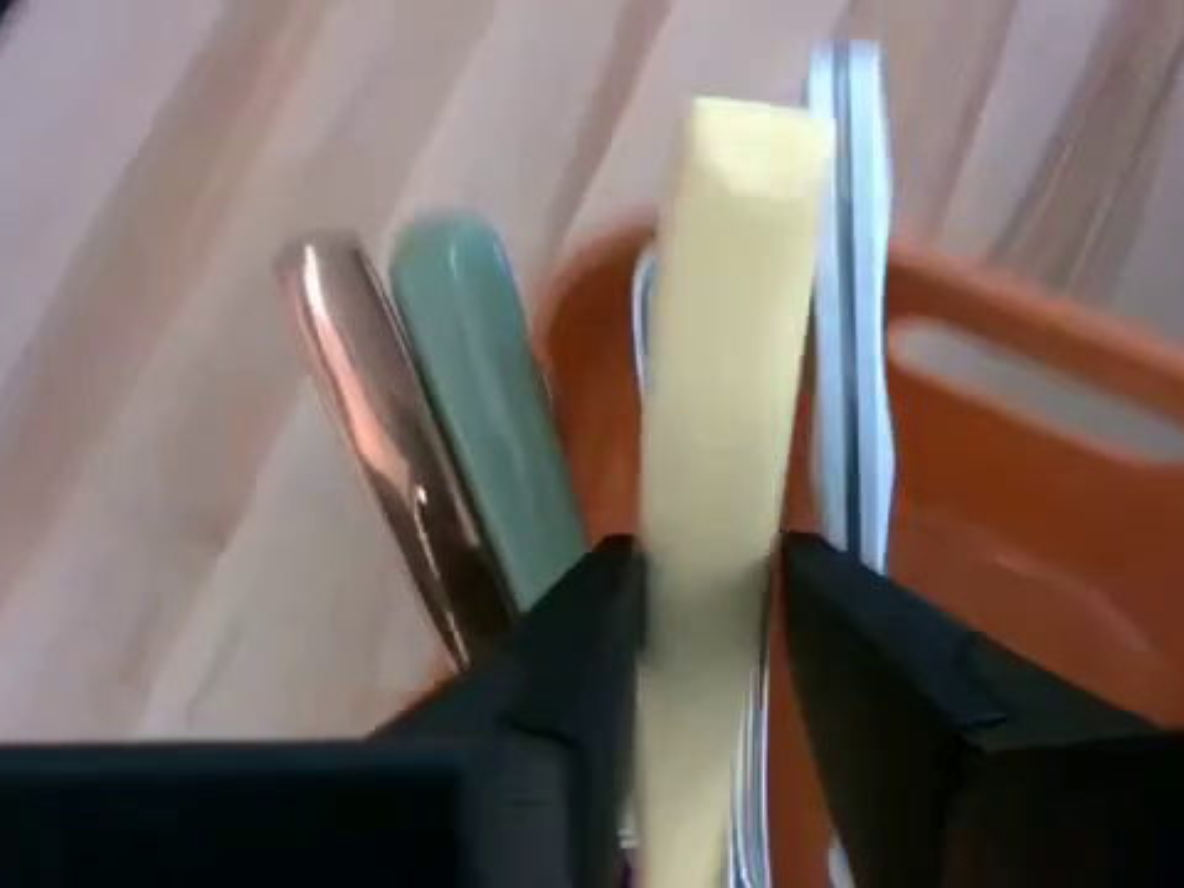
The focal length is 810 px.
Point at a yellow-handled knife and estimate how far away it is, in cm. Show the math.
Location: (723, 371)
Edge pixels: (641, 486), (783, 505)
Apparent size = √((783 − 641)² + (505 − 486)²) = 143 px
True size ≈ 1.7 cm
Depth = focal length × true size / apparent size = 810 × 1.7 / 143 = 9.6 cm
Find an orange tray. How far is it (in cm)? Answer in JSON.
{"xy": [1145, 534], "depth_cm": 14.1}
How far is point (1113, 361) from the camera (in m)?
0.111
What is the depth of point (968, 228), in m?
0.196
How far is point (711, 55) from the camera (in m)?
0.215
